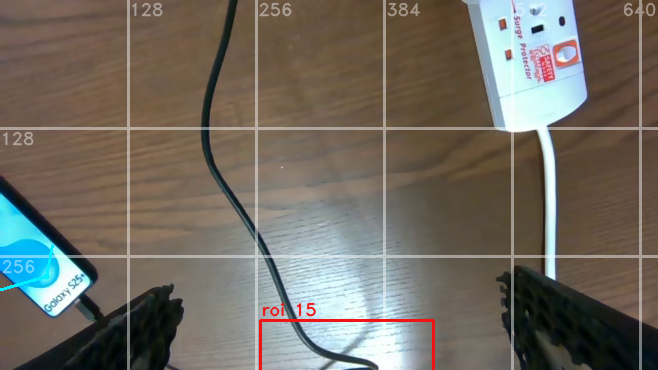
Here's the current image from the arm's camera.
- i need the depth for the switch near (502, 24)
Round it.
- Approximately 24 cm
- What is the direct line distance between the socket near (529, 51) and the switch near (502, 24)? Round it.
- Approximately 3 cm
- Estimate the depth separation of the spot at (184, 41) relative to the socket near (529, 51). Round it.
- Approximately 4 cm
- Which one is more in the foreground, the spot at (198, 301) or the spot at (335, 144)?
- The spot at (335, 144)
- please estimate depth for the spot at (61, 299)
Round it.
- Approximately 35 cm
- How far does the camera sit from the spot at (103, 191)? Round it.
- Approximately 32 cm
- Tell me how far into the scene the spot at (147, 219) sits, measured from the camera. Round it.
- Approximately 33 cm
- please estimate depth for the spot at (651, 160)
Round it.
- Approximately 28 cm
